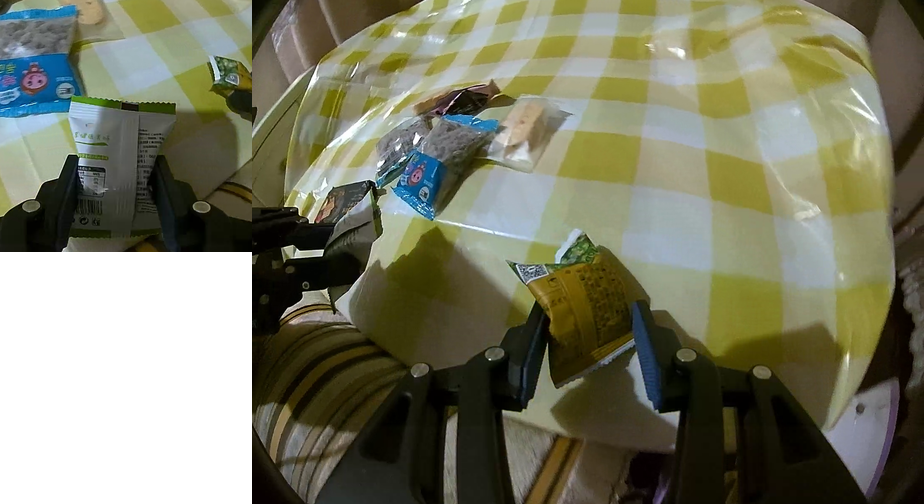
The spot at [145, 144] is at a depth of 0.109m.
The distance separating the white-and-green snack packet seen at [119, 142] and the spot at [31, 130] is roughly 0.090m.
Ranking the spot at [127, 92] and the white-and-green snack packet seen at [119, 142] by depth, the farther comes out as the spot at [127, 92].
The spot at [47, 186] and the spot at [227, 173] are 0.157m apart.
